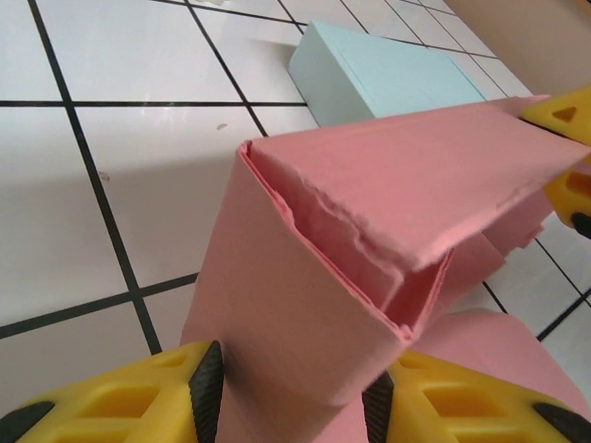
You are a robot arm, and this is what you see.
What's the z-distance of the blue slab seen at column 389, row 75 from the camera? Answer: Around 26.0 centimetres.
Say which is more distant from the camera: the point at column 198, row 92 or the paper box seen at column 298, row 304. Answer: The point at column 198, row 92.
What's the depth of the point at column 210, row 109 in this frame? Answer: Around 22.4 centimetres.
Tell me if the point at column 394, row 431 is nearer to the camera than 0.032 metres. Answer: No.
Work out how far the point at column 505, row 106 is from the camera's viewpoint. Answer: Around 13.9 centimetres.
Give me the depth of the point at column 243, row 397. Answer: Around 8.8 centimetres.
